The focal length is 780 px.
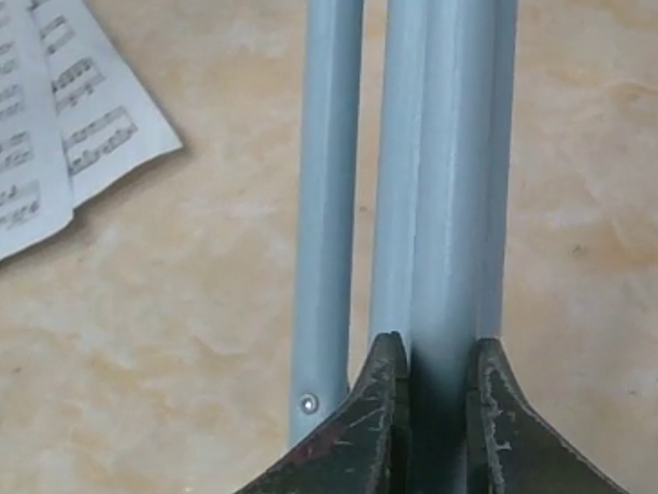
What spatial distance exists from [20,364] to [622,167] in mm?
277

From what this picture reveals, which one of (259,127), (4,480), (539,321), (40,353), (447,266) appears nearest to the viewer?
(447,266)

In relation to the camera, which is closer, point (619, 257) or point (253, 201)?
point (619, 257)

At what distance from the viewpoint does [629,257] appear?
30.9 cm

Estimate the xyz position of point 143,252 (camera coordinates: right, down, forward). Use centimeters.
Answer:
(-8.3, 0.2, 38.2)

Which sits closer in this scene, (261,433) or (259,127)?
(261,433)

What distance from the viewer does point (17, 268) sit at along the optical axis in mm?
397

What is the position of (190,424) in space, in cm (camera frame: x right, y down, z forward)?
(-5.3, 7.0, 32.3)

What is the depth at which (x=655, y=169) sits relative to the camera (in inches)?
13.03

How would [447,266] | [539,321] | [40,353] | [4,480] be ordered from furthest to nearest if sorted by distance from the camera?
[40,353]
[4,480]
[539,321]
[447,266]

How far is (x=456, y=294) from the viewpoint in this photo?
13.3 centimetres

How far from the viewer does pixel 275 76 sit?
1.415 ft

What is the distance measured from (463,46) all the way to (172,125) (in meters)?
0.314

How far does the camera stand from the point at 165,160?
0.415 m

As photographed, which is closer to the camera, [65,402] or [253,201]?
[65,402]

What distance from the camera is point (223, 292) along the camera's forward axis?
1.167ft

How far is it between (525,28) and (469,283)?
0.308 metres

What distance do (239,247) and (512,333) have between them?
133 mm

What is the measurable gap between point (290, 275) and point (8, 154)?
0.608 ft

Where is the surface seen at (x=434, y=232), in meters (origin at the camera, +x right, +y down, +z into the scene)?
(0.019, -0.003, 0.135)

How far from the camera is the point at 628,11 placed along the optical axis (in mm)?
393

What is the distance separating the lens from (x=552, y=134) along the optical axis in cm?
35.7

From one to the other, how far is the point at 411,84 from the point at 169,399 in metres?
0.224
